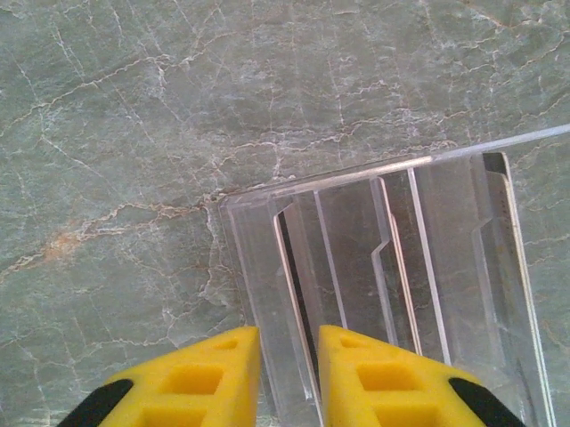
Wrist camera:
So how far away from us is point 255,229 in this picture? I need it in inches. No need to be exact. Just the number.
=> 6
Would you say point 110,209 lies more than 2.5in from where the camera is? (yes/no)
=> Yes
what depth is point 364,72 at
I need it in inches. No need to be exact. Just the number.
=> 6
